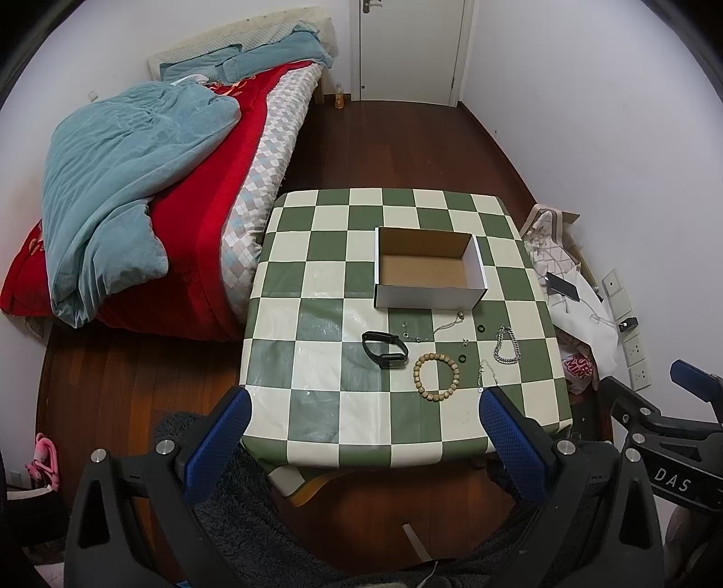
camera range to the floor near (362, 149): 148 cm
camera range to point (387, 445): 36 cm
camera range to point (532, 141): 108 cm
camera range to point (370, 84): 176 cm
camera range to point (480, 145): 158 cm
